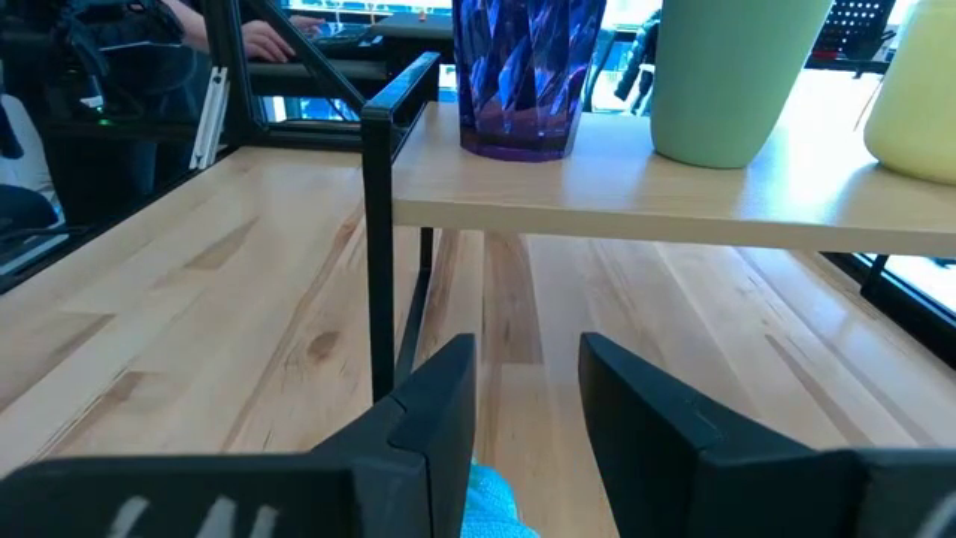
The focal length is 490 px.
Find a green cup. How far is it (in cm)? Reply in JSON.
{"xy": [735, 44], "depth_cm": 21.8}
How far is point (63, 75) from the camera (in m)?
0.687
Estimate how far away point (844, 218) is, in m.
0.203
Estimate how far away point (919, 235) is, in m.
0.198
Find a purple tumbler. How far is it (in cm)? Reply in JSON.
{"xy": [523, 38], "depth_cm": 21.4}
